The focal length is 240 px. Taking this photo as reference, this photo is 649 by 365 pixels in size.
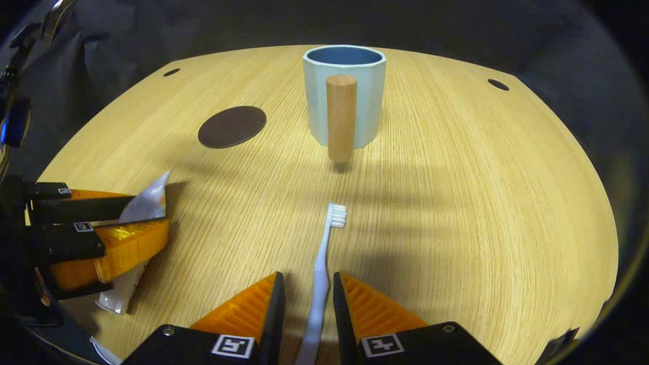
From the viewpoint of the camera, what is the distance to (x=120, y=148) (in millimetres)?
294

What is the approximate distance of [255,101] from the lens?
13.12 inches

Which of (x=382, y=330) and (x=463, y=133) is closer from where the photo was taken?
(x=382, y=330)

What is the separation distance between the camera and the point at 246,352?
5.8cm

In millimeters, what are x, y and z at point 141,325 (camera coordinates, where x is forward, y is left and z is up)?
(124, 154, -139)

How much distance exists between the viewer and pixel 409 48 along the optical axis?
1.575 ft

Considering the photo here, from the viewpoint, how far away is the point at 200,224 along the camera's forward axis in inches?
7.75

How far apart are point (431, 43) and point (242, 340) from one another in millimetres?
657

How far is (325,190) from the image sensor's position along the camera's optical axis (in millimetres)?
222

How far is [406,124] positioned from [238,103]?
24.4cm

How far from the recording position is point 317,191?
8.71 inches

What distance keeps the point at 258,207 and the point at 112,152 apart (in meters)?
0.326

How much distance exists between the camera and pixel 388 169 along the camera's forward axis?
23.5 cm

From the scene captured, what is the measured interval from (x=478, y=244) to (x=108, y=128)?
0.666m

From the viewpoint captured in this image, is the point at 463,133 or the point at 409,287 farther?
the point at 463,133

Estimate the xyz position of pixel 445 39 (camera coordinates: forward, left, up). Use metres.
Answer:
(0.423, -0.299, 0.387)

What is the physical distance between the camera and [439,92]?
0.344 m

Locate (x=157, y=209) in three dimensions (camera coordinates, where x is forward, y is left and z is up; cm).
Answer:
(18.6, 15.7, -2.8)

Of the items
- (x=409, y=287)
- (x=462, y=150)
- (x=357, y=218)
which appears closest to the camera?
(x=409, y=287)

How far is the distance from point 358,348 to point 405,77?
44.2 centimetres

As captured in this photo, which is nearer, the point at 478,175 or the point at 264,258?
the point at 264,258

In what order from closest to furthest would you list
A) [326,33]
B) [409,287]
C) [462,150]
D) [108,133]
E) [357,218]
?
[409,287]
[357,218]
[462,150]
[108,133]
[326,33]

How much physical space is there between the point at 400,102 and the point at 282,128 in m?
0.172
